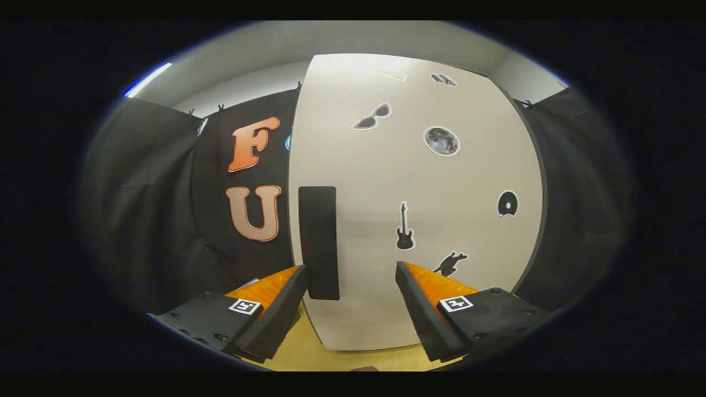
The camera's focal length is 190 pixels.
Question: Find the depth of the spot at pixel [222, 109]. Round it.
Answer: 91 centimetres.

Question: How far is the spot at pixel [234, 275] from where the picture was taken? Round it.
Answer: 76 centimetres.

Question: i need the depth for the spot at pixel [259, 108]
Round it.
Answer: 85 centimetres.

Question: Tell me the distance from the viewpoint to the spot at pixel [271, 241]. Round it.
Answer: 74 centimetres.

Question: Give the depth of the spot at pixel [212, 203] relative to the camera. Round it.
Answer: 79 centimetres.

